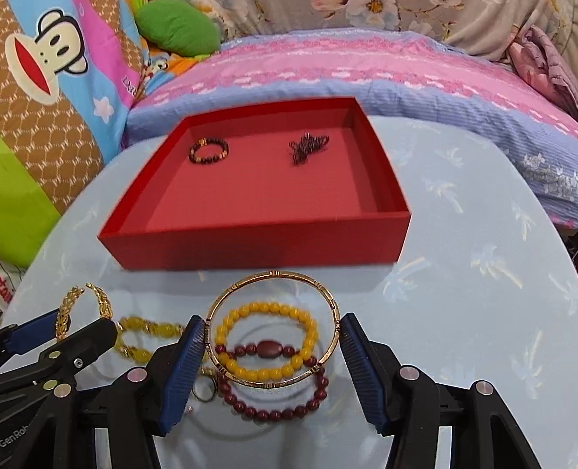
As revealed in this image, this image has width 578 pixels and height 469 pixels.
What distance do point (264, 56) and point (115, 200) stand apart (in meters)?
0.595

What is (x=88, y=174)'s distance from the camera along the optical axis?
1.249ft

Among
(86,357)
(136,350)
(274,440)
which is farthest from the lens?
(136,350)

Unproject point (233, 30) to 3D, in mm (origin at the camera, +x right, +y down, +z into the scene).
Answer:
(-223, -903, 934)

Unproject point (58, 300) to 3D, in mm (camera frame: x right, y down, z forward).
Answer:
(-248, 66, 209)

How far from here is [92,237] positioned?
0.270 metres

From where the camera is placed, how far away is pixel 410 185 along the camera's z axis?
260mm

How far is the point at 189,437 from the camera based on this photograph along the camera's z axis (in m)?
0.126

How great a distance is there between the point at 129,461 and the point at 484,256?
25.8 centimetres

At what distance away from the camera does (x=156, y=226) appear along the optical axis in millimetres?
260

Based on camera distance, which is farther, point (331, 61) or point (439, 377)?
point (331, 61)

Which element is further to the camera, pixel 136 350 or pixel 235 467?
pixel 136 350

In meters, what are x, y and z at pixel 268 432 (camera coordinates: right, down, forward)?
(-0.011, 0.115, 0.129)

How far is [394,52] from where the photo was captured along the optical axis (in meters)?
0.661

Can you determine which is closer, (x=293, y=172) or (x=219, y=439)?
(x=219, y=439)

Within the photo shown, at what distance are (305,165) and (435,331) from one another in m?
0.218

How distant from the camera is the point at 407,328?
6.42 inches

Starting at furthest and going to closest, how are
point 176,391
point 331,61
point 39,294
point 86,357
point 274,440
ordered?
point 331,61 → point 39,294 → point 274,440 → point 86,357 → point 176,391

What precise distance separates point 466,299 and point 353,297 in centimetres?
9.0

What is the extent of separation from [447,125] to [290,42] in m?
0.719

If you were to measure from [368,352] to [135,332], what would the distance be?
181 millimetres

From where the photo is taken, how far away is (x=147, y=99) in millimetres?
536

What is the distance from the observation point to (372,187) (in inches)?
10.18
